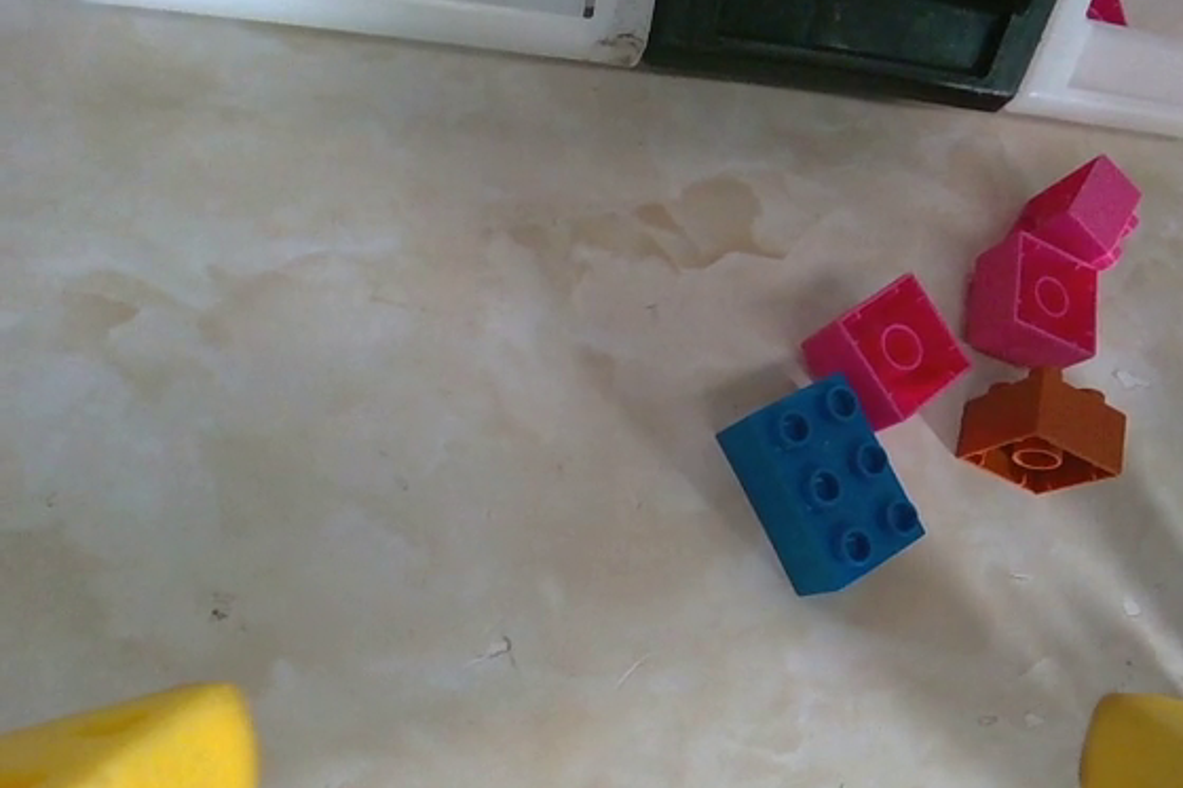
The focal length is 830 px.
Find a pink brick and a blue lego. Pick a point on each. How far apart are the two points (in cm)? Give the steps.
Pink brick: pixel (1086, 216), depth ≈ 25.0 cm
Blue lego: pixel (837, 516), depth ≈ 20.3 cm
Gap across the image ≈ 12.2 cm
Depth gap = 25.0 − 20.3 = 4.7 cm
Distance = √(gap across the image² + depth gap²) = √(12.2² + 4.7²) = 13.1 cm
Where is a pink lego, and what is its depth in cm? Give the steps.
Pixel: (894, 347)
Edge pixels: (852, 309), (917, 408)
Size in pixels = √((917 − 852)² + (408 − 309)²) = 118 px
Actual size ≈ 3.1 cm
Distance from the camera = focal length × actual size / size in pixels = 830 × 3.1 / 118 = 21.8 cm
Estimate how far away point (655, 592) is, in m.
0.202
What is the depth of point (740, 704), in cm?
20.3
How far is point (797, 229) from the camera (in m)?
0.247
